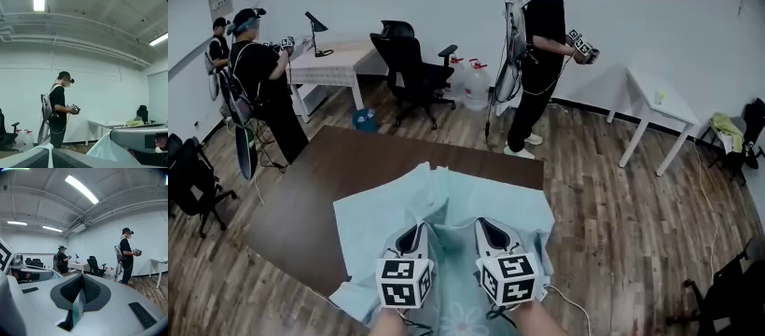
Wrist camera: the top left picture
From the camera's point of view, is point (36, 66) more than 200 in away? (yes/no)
no
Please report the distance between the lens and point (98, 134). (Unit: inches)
~106.9 in
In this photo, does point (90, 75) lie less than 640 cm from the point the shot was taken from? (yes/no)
yes
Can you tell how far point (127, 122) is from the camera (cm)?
~318.8 cm
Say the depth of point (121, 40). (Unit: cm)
~350.3 cm
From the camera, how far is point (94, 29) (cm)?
~280.9 cm
